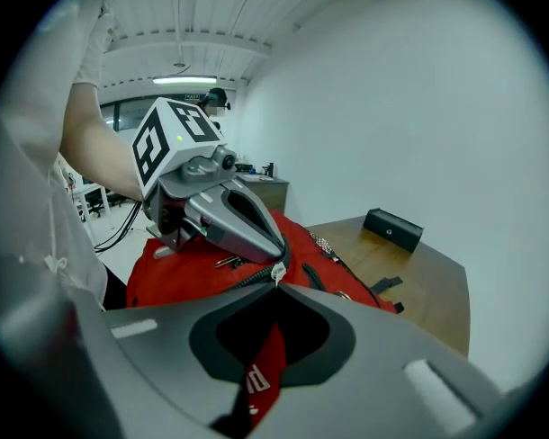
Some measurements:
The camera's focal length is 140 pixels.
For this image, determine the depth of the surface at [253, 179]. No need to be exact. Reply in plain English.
Looks like 138 centimeters.

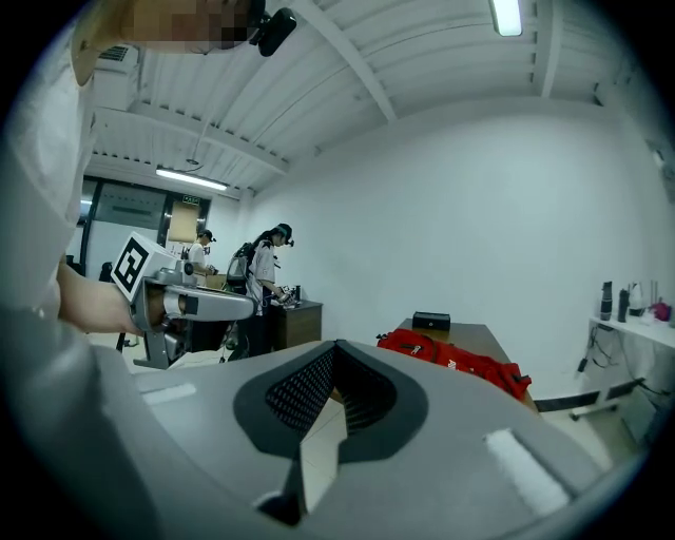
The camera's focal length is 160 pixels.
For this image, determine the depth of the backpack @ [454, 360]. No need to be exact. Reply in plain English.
Looks like 37 centimeters.

